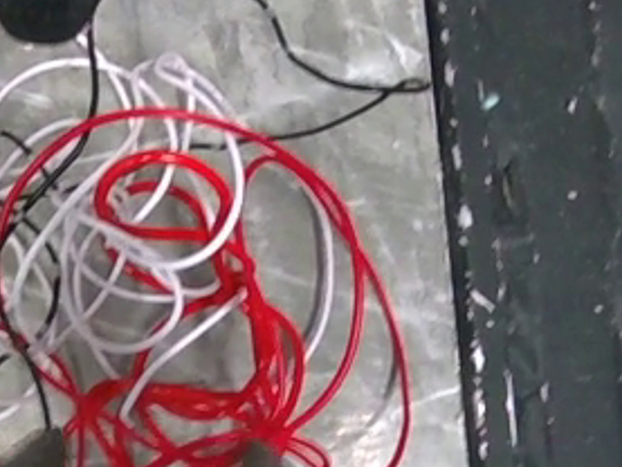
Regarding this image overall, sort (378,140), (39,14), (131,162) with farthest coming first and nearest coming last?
(378,140)
(131,162)
(39,14)

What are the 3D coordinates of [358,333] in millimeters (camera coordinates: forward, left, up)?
(238, -12, -27)

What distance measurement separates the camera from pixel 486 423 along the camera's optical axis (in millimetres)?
243

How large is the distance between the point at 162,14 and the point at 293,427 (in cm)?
11.5

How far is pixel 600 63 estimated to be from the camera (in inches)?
10.17

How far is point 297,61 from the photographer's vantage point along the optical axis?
0.246 meters

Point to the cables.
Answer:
(122, 337)

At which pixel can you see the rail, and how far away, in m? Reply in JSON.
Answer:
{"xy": [571, 147], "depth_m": 0.255}

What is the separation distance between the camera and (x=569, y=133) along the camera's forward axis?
25.5 cm

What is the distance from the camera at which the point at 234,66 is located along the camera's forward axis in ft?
0.797

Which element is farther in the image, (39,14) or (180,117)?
(180,117)

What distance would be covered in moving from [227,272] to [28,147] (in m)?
0.063

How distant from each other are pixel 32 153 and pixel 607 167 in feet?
0.509

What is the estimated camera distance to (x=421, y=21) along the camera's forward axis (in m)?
0.253

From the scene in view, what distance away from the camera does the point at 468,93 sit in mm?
252

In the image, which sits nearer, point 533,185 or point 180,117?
point 180,117

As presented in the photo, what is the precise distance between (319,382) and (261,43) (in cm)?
9.2

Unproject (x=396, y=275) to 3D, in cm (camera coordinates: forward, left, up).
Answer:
(24.4, -2.2, -1.2)

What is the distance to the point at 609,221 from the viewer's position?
0.254 metres
